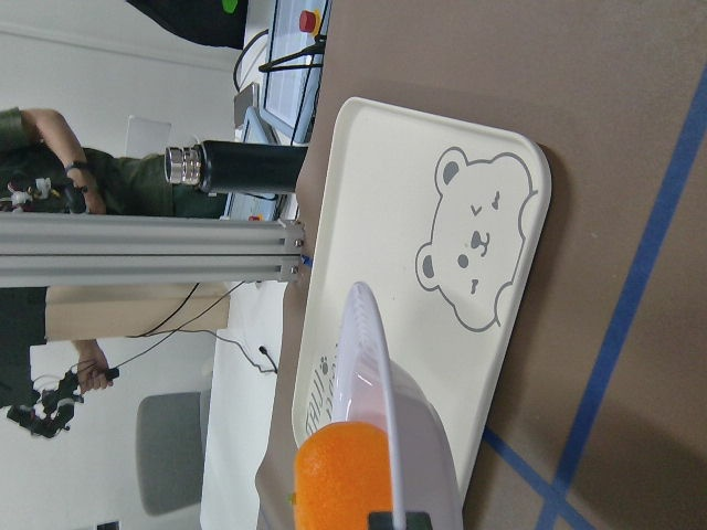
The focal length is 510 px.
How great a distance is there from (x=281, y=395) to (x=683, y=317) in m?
0.492

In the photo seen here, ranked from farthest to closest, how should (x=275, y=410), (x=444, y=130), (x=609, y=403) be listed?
(x=275, y=410) → (x=444, y=130) → (x=609, y=403)

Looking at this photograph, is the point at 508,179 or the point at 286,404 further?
the point at 286,404

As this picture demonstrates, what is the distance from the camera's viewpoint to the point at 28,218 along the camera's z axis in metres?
0.439

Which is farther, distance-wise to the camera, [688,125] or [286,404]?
[286,404]

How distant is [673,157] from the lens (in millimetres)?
212

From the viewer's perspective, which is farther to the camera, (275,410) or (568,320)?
(275,410)

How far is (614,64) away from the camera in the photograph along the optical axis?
9.28 inches

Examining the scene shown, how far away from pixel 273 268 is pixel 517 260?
0.313 m

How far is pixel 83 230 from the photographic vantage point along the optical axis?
45.7 cm

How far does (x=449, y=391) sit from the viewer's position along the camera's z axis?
1.103ft

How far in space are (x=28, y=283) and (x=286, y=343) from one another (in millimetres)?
268

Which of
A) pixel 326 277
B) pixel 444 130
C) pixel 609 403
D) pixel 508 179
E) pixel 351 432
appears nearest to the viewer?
pixel 351 432

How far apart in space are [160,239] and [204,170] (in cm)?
11.9

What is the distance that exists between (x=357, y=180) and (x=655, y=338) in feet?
0.920

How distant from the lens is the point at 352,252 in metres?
0.454

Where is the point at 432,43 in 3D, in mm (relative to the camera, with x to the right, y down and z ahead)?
(55, -153, 354)

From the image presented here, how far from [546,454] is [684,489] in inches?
2.77

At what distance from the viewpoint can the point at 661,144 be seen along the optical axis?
217 mm

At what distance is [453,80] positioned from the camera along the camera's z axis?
33.5 centimetres

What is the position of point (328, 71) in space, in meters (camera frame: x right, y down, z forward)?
(-0.024, -0.186, 0.495)

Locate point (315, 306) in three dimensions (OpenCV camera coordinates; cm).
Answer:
(-3.9, 4.4, 51.3)

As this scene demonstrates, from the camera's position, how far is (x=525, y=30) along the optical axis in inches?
11.11
